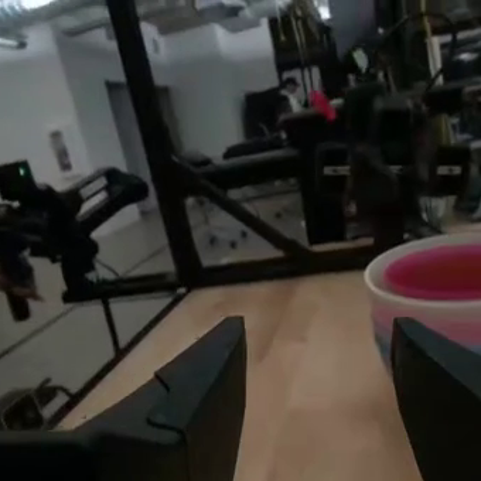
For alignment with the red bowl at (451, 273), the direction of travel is right.
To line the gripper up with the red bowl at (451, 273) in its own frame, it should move 15.0 cm to the right and 10.2 cm down.
